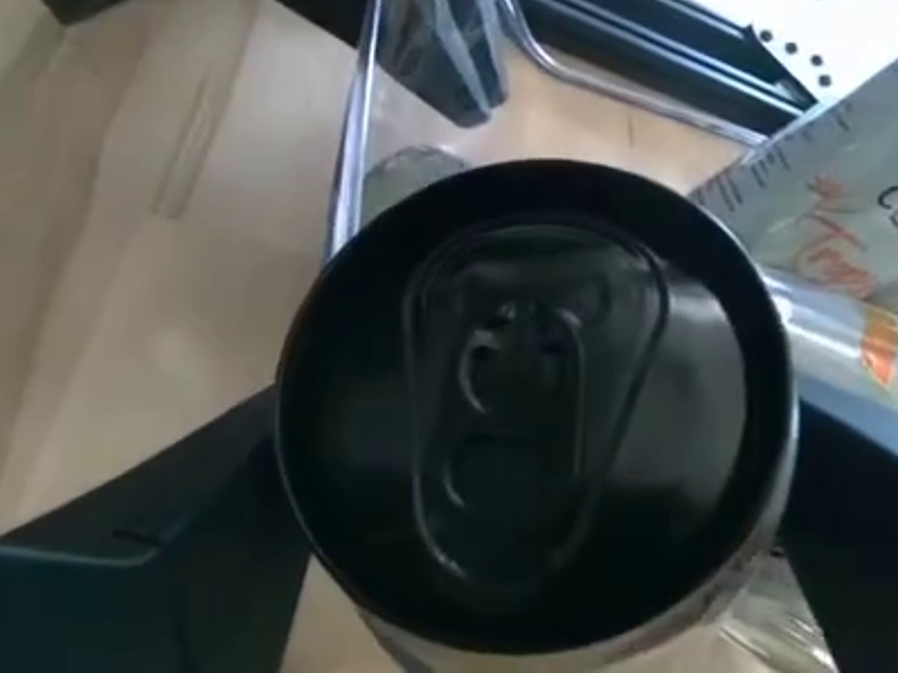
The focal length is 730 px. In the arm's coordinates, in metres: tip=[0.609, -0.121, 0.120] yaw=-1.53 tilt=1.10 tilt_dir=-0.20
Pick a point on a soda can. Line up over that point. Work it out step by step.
Soda can: at (536, 404)
Going straight down, the gripper lands at: (547, 391)
Gap right in the picture ≈ -0.015 m
Gap up in the picture ≈ -0.016 m
Picture right, in the arm's axes = (cos(yaw), sin(yaw)) = (cos(-1.53), sin(-1.53)) = (0.041, -0.999)
Picture up, in the arm's axes = (-sin(yaw), cos(yaw)) = (0.999, 0.041)
Move = gap right * picture right + gap up * picture up = -0.015 * (0.041, -0.999) + (-0.016) * (0.999, 0.041) = (-0.017, 0.014) m
Target = tip + move = (0.609, -0.121) + (-0.017, 0.014) = (0.592, -0.107) m
Distance to move = sqrt((-0.017)^2 + 0.014^2) = 0.022 m
Lined up before the move (within 0.02 m)? 0.022 >= 0.02, so no
